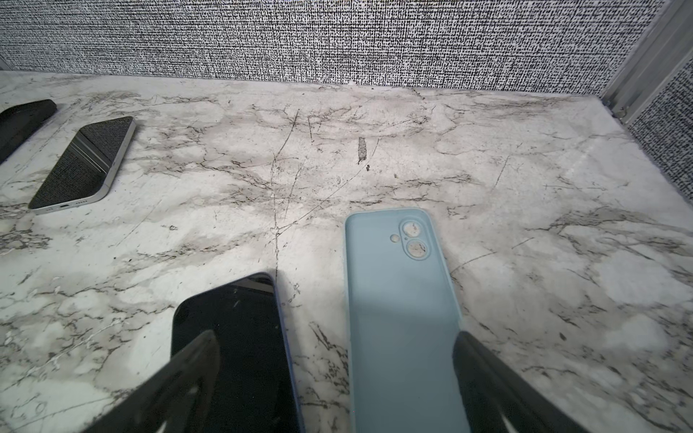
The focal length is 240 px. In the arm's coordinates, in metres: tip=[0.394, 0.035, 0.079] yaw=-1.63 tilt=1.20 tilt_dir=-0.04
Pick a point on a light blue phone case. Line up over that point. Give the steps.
Light blue phone case: pixel (405, 316)
Going straight down, the gripper lands at: (340, 381)
Error right in the picture ≈ 0.046 m
Error up in the picture ≈ 0.034 m
Picture right, in the arm's axes = (cos(yaw), sin(yaw)) = (cos(-1.63), sin(-1.63)) = (-0.059, -0.998)
Picture up, in the arm's axes = (-sin(yaw), cos(yaw)) = (0.998, -0.059)
Move = error right · picture right + error up · picture up = 0.046 · (-0.059, -0.998) + 0.034 · (0.998, -0.059) = (0.031, -0.048) m
Goal = tip + move = (0.394, 0.035) + (0.031, -0.048) = (0.425, -0.013) m
Length of the move = √(0.031² + (-0.048)²) = 0.057 m
Lined up to begin with (within 0.02 m)? 0.057 ≥ 0.02, so no
